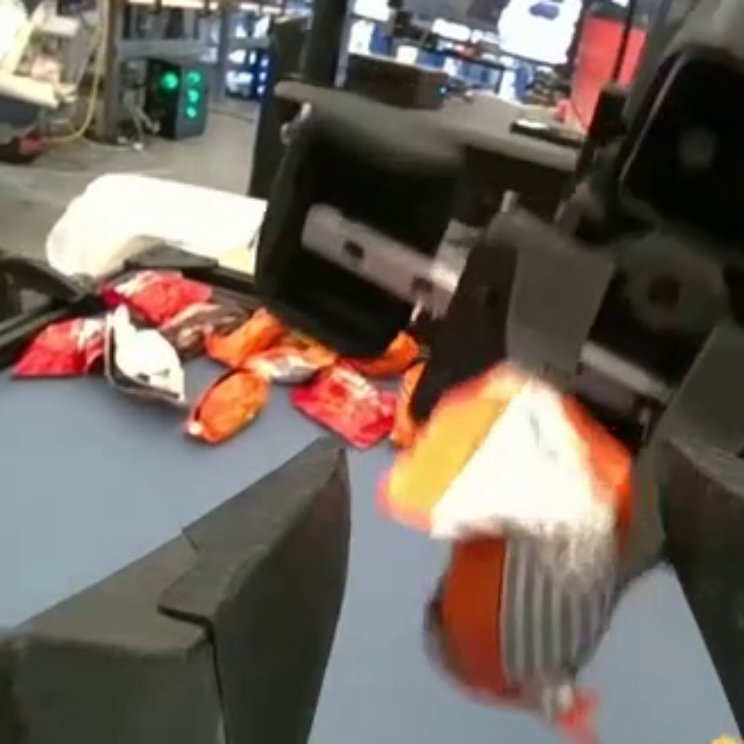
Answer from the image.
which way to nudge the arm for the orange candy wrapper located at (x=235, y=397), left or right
For the orange candy wrapper located at (x=235, y=397), it's left.
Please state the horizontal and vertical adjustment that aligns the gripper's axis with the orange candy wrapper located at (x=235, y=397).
Aligning the claw with the orange candy wrapper located at (x=235, y=397) in the gripper's frame takes 14.2 cm left and 13.4 cm down.
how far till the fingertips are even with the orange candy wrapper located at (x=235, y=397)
34.4 cm or so.
